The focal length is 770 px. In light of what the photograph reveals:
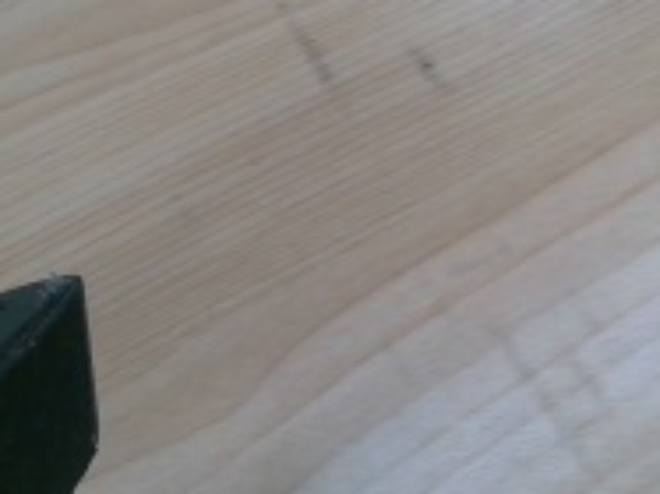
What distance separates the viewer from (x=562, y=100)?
0.546ft

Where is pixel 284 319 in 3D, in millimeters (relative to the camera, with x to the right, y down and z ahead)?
(-9, 15, 153)

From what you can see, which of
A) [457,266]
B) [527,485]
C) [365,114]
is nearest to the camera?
[527,485]

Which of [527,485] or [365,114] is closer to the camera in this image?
[527,485]

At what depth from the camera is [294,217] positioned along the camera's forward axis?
164mm

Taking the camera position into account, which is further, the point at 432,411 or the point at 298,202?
the point at 298,202

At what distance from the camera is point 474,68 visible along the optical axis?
17.5 centimetres

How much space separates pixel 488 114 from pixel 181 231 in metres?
0.07

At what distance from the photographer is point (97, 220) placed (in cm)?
17.3

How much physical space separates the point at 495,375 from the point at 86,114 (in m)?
0.12

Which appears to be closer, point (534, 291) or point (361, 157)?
point (534, 291)

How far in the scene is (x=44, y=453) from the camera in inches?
3.27

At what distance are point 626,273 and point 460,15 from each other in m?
0.07

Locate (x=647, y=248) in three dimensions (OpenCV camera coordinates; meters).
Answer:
(0.061, 0.000, 0.147)

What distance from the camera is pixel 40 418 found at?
0.270ft

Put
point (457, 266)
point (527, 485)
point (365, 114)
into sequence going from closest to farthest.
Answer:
point (527, 485), point (457, 266), point (365, 114)

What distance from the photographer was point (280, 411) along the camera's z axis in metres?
0.14

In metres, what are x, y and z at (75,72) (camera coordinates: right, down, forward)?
(-0.064, -0.044, 0.196)

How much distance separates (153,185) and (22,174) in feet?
0.11

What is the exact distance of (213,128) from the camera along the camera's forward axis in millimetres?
179

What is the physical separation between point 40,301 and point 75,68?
0.408 feet

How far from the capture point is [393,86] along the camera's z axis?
0.18 meters

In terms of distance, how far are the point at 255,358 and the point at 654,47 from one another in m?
0.11
